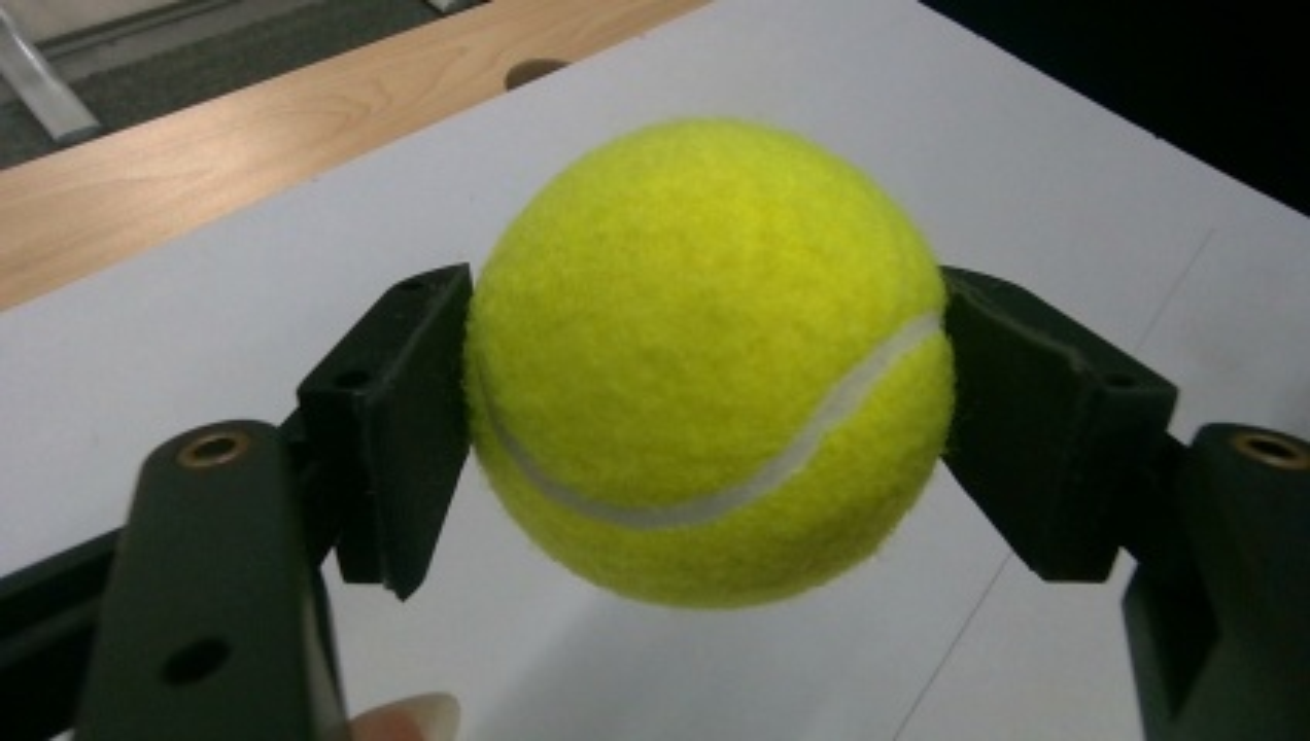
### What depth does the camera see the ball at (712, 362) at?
It's about 61 mm away.

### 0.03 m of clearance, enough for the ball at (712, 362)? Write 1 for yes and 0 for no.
0

